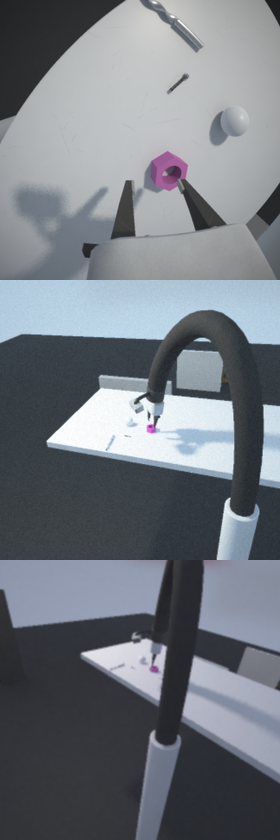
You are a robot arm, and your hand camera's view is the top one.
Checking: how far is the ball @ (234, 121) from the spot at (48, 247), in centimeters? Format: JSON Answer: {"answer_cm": 33.9}
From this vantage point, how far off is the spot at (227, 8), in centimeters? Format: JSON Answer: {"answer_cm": 15.2}
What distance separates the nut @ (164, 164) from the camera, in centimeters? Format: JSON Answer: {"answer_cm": 16.9}
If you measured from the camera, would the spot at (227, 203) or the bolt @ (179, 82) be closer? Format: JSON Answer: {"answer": "bolt @ (179, 82)"}
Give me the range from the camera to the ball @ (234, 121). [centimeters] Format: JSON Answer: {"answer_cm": 16.3}
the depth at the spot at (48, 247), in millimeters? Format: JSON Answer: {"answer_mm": 197}
